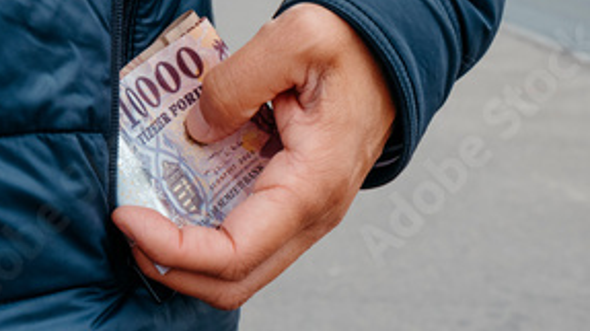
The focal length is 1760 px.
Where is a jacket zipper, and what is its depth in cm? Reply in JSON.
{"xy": [118, 29], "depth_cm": 64.2}
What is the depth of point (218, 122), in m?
0.654
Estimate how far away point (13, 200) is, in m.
0.612
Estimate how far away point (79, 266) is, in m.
0.630
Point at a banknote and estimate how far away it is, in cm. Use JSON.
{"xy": [169, 140], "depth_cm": 67.4}
